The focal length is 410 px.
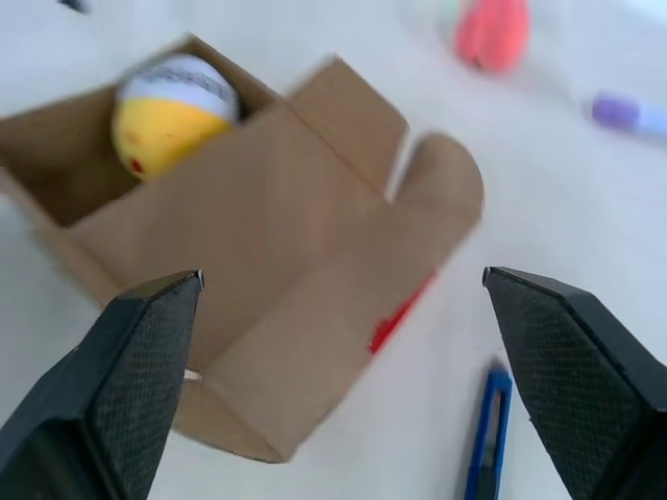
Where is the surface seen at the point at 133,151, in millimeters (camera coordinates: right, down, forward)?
(-103, -52, 215)

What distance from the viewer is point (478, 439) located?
0.21 metres

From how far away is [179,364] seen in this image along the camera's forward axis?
0.297 feet

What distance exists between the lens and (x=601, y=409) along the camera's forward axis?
0.203 feet

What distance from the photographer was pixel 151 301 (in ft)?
0.24

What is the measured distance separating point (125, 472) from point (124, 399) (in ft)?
0.04

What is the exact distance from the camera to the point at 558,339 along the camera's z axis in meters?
0.07

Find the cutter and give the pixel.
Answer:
[489,426]

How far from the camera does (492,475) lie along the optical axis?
194 millimetres

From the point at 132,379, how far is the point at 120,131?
0.626 ft

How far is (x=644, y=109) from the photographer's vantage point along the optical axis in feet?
1.29

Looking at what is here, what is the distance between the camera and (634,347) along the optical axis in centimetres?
6.3

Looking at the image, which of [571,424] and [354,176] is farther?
[354,176]

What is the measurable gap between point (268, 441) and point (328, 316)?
0.216 feet

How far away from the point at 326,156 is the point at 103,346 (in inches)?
7.46

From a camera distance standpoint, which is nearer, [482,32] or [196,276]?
[196,276]

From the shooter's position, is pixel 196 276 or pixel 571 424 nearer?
pixel 571 424

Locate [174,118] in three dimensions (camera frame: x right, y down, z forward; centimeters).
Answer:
(-8.0, -6.9, 21.3)
